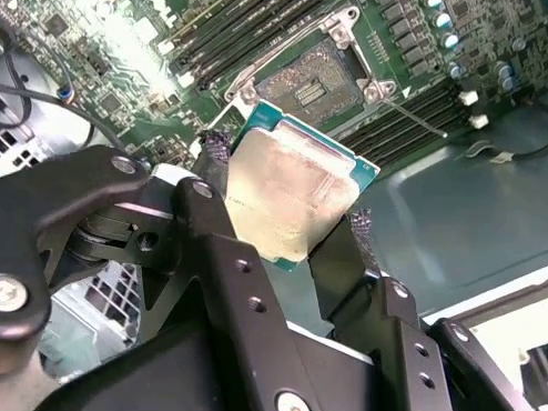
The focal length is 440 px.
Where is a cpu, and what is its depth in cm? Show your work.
Pixel: (291, 193)
Endpoints: (229, 157), (337, 221)
Apparent size = sqrt((337 - 229)**2 + (221 - 157)**2) = 126 px
Real size ~ 4.2 cm
Distance from the camera = focal length * real size / apparent size = 440 * 4.2 / 126 = 14.7 cm
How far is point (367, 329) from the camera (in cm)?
11.0
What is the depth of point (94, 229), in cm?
9.9
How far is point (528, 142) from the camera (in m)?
0.28
